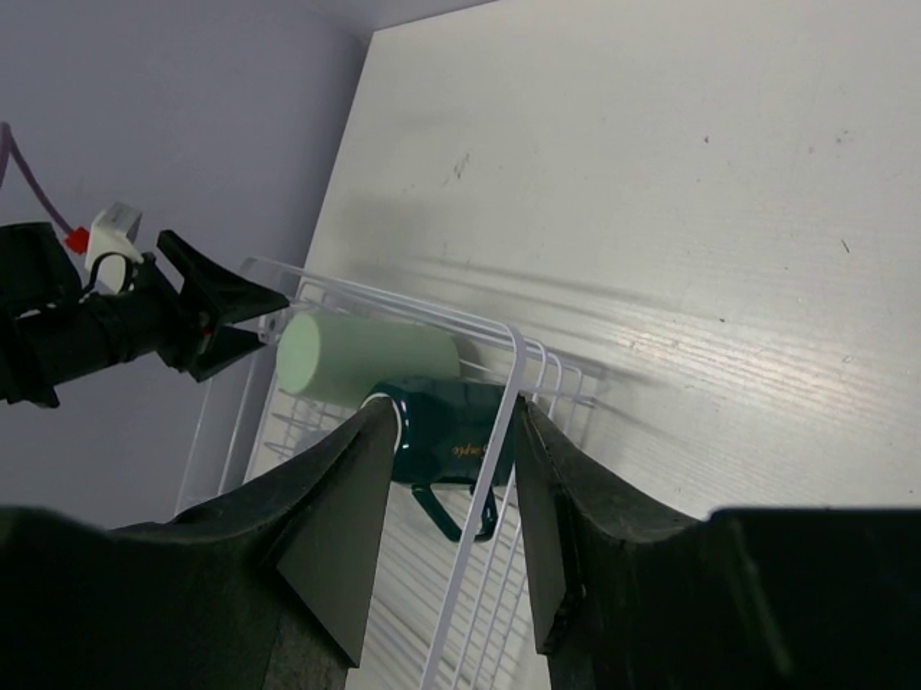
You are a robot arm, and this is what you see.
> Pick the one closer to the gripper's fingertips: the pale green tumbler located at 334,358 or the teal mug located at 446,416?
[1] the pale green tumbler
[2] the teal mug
2
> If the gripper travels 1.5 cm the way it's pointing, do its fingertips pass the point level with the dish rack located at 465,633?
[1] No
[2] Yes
1
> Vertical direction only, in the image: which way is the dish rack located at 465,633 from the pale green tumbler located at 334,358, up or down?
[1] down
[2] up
1
